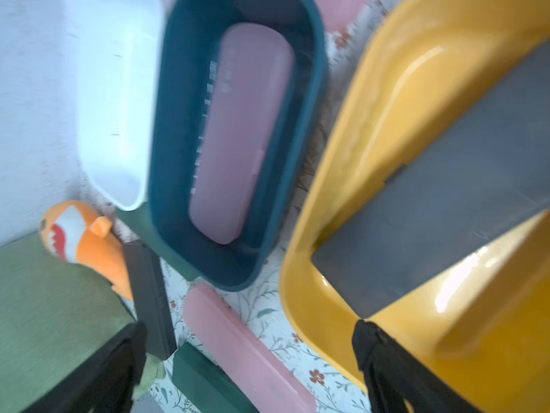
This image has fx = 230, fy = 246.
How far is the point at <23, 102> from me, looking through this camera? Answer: 0.372 m.
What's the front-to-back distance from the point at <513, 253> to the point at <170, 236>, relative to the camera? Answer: 0.094 m.
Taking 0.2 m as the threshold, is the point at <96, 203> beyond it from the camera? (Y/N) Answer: Y.
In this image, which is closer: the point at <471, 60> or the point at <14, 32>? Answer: The point at <471, 60>.
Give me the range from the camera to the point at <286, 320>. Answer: 0.284 m.
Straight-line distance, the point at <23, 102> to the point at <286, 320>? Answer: 0.559 m.
